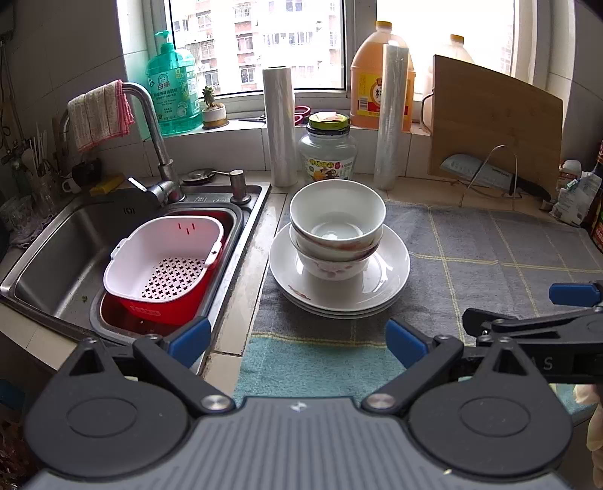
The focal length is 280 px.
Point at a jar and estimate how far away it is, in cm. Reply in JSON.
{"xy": [327, 150], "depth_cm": 49.1}
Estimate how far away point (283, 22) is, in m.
0.52
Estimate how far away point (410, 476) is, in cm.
3.3
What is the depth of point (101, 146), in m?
0.62
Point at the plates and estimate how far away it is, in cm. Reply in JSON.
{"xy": [339, 290], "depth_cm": 34.2}
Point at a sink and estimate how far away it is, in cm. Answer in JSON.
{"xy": [68, 241], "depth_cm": 60.7}
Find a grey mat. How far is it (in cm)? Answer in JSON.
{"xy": [490, 256], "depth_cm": 40.5}
